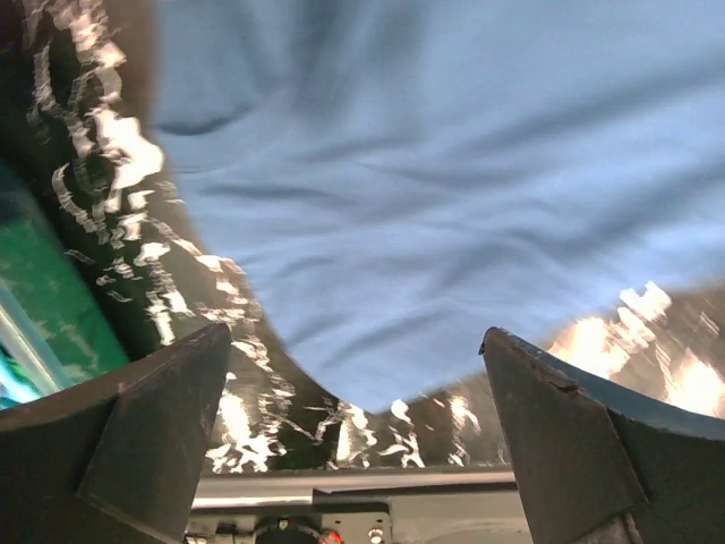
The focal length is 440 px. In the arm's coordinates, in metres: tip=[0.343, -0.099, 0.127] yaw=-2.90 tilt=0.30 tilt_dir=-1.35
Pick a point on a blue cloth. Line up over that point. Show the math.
Blue cloth: pixel (421, 175)
Going straight down, the gripper lands at: (359, 198)
Error right in the image ≈ 0.033 m
Error up in the image ≈ 0.014 m
Image right, in the arm's axes = (cos(yaw), sin(yaw)) = (cos(-2.90), sin(-2.90)) = (-0.971, -0.239)
Image up, in the arm's axes = (-sin(yaw), cos(yaw)) = (0.239, -0.971)
Move = error right × image right + error up × image up = 0.033 × (-0.971, -0.239) + 0.014 × (0.239, -0.971) = (-0.029, -0.021) m
New position = tip + move = (0.343, -0.099) + (-0.029, -0.021) = (0.314, -0.120) m
Length of the move = √((-0.029)² + (-0.021)²) = 0.036 m
Already lined up (within 0.02 m)? 0.036 ≥ 0.02, so no
